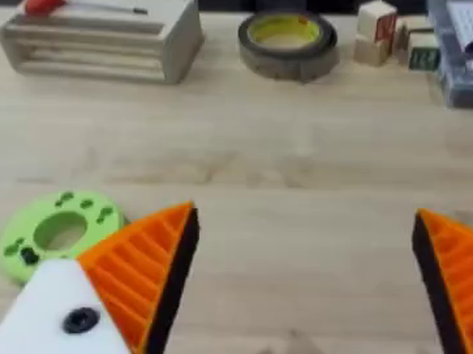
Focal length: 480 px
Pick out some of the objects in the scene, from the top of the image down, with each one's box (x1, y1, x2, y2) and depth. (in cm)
roll of tape: [238, 12, 337, 82], 55.7 cm
wooden toy block: [401, 14, 434, 33], 54.4 cm
wooden toy block: [391, 17, 408, 53], 53.5 cm
wooden toy block: [407, 33, 440, 72], 51.4 cm
wooden toy block: [354, 34, 391, 66], 52.8 cm

